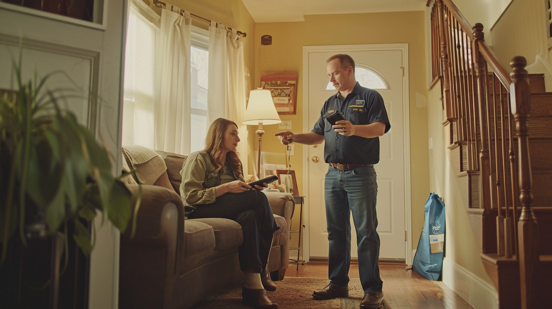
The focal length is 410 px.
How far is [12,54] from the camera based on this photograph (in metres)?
1.16

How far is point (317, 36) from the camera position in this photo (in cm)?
446

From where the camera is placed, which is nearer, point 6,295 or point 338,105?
point 6,295

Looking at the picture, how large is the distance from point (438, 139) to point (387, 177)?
2.36 feet

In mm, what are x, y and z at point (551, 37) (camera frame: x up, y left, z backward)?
(812, -1909, -2857)

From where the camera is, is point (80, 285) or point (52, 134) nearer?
point (52, 134)

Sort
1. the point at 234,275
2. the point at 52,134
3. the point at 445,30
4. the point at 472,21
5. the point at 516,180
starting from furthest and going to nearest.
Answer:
the point at 472,21, the point at 445,30, the point at 234,275, the point at 516,180, the point at 52,134

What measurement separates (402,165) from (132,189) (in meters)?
3.17

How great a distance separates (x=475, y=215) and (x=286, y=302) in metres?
1.14

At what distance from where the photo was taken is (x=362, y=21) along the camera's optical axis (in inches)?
173

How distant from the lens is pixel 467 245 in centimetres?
259

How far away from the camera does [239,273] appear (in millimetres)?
2635

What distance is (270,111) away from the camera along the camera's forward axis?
12.5 feet

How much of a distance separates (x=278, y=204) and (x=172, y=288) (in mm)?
1400

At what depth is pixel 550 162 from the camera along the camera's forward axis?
94.3 inches

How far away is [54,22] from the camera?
1242mm

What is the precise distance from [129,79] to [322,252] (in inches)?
101

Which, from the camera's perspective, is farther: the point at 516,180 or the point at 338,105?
the point at 338,105

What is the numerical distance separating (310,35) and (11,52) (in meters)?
3.63

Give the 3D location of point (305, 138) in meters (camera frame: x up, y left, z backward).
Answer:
(0.10, -0.19, -2.67)

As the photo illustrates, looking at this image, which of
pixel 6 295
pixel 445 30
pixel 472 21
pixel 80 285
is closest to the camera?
pixel 6 295

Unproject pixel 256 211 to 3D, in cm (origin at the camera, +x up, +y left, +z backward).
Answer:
(-32, 11, -230)

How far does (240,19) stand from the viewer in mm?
4082
